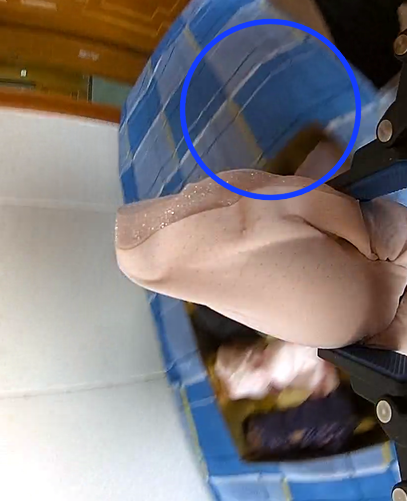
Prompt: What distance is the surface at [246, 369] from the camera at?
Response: 311mm

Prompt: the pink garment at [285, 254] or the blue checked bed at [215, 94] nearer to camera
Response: the pink garment

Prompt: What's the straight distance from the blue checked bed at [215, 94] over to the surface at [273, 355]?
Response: 411mm

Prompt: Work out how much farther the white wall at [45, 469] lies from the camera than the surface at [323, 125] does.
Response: 46mm

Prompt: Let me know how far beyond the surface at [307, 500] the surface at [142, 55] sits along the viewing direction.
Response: 1245mm

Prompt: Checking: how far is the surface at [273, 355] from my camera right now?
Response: 281mm

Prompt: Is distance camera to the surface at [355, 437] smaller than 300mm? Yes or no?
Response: yes

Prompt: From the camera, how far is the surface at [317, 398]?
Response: 253mm

